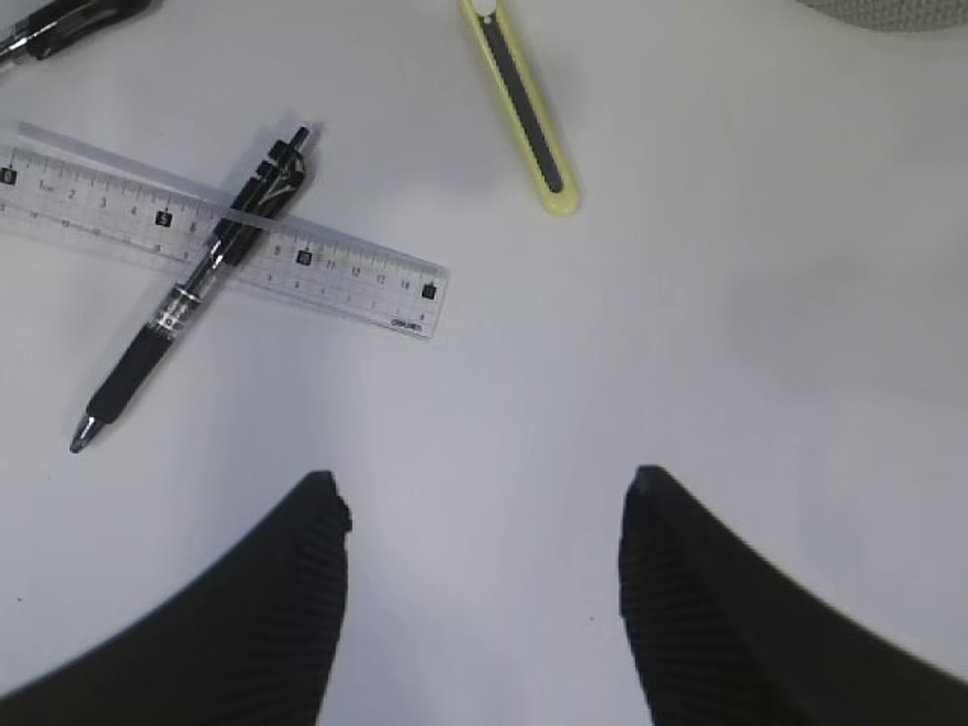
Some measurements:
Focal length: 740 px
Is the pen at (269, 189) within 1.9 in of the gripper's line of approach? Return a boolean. false
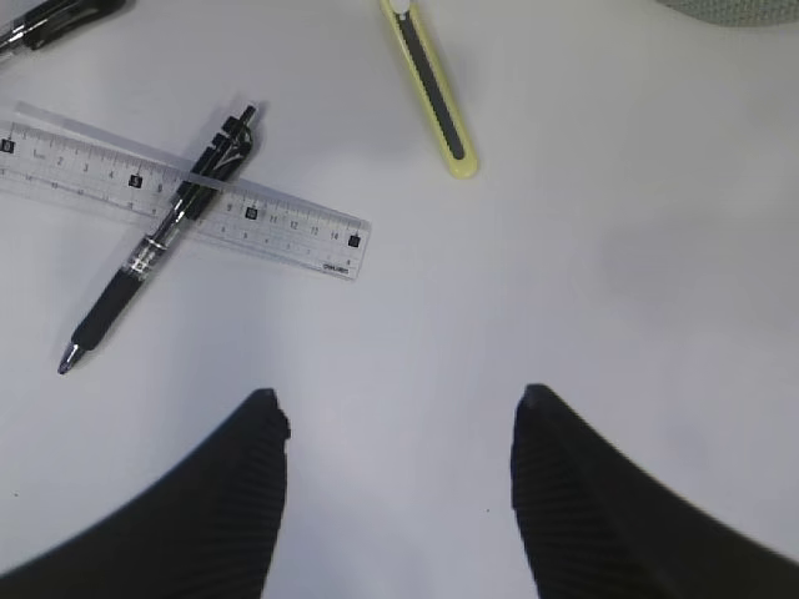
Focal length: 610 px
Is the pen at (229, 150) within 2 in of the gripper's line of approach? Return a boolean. false
